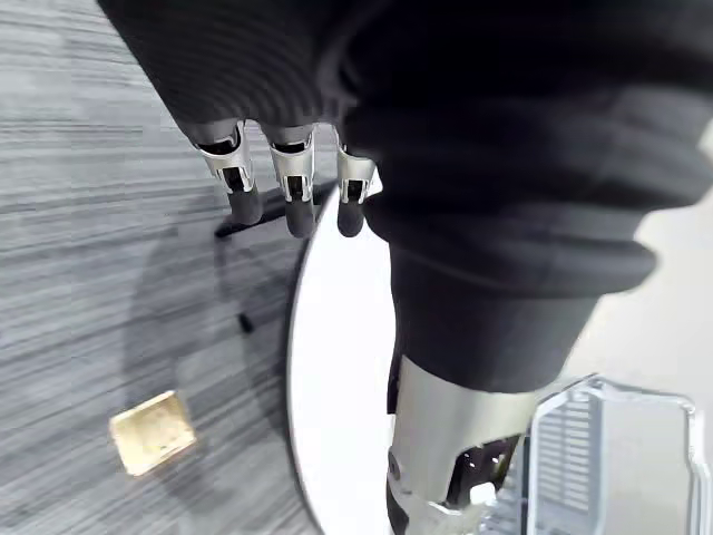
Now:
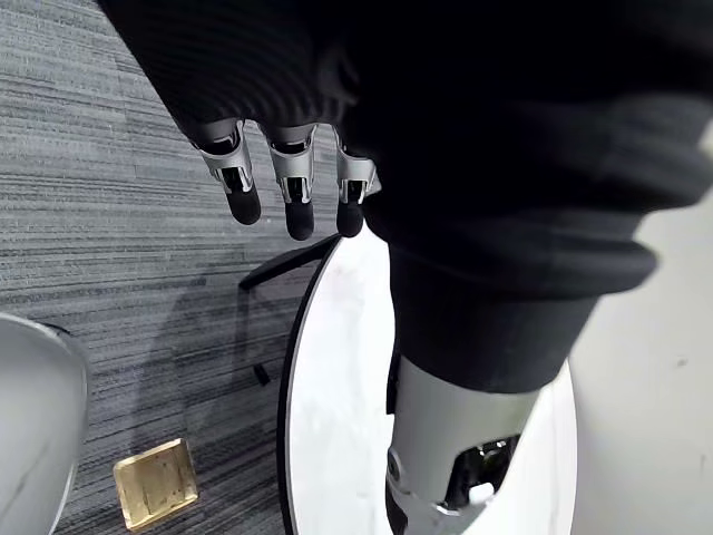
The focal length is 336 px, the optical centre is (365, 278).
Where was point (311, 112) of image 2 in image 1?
on the gripper
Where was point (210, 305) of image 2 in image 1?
[185, 256]
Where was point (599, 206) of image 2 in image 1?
on the gripper
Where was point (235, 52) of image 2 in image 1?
on the gripper
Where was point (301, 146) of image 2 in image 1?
on the gripper
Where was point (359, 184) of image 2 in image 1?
on the gripper
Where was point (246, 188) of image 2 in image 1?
on the gripper
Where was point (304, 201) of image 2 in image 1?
on the gripper
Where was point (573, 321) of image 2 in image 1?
on the gripper
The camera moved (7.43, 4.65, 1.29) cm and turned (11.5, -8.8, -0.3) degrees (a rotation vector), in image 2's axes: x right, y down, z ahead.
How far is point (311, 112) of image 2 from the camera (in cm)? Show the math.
Match in image 1: it moves with the camera, so can't triangulate
Depth: about 7.8 cm
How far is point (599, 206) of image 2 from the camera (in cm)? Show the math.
Match in image 1: it moves with the camera, so can't triangulate
Depth: about 5.0 cm
